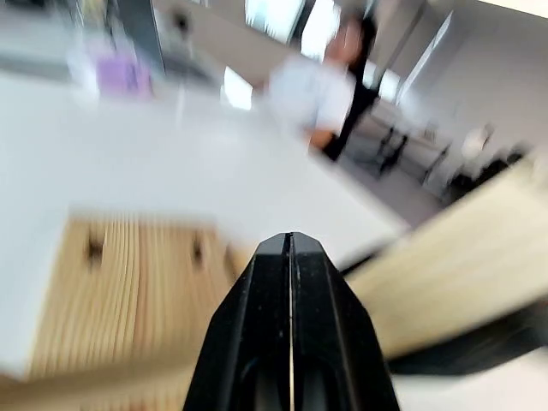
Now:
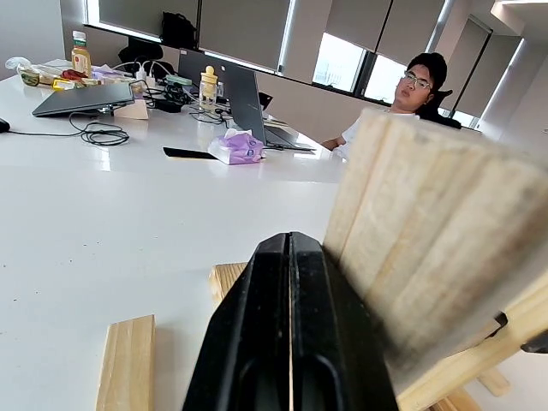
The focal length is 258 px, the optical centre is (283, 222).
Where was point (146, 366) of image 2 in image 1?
out of view
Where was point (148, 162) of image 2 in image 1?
out of view
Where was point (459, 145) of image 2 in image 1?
moved
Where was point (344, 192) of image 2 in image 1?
moved
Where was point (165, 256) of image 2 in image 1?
out of view
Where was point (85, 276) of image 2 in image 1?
out of view
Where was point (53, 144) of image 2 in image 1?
out of view
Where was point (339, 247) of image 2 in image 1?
moved
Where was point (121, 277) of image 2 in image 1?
out of view
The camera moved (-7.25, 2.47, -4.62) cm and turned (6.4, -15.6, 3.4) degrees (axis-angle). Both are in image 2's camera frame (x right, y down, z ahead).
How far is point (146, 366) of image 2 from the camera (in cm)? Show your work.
Match in image 1: out of view, so can't triangulate
Depth ≈ 19.8 cm
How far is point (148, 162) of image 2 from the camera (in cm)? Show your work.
Match in image 1: out of view, so can't triangulate
Depth ≈ 58.2 cm
